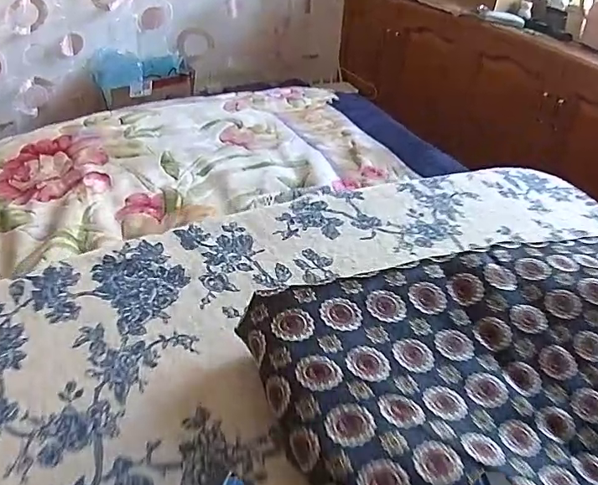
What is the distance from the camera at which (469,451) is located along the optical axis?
0.157 metres

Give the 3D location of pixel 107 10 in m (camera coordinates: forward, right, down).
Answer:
(1.664, -0.704, -0.874)

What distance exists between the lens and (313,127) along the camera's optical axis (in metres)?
1.168

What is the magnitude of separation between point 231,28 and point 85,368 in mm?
1912

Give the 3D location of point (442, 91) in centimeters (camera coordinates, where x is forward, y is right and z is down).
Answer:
(168.8, 47.4, -53.8)

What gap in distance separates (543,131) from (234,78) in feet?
3.925

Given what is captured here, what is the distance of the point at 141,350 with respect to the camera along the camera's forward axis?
22.6cm

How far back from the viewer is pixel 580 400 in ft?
0.595

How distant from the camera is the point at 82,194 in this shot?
2.853 ft

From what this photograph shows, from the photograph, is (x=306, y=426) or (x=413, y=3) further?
(x=413, y=3)

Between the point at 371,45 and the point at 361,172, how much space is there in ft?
4.028

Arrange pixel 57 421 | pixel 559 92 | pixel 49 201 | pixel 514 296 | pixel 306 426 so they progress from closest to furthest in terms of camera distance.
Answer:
1. pixel 306 426
2. pixel 57 421
3. pixel 514 296
4. pixel 49 201
5. pixel 559 92

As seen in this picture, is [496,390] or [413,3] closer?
[496,390]

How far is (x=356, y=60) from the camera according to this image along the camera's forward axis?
6.881 feet

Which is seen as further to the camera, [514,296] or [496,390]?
[514,296]

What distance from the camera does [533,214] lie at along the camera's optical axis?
34.1 centimetres

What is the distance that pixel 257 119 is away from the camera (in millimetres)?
1199

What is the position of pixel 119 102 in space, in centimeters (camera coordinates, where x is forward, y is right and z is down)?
(165.8, -61.5, -49.9)

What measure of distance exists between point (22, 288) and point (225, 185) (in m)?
0.663

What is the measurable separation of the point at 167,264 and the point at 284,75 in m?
1.957

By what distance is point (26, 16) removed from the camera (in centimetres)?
151.9

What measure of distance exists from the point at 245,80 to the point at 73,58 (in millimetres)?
693

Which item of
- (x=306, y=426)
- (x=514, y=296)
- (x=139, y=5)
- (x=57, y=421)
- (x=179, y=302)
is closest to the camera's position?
(x=306, y=426)
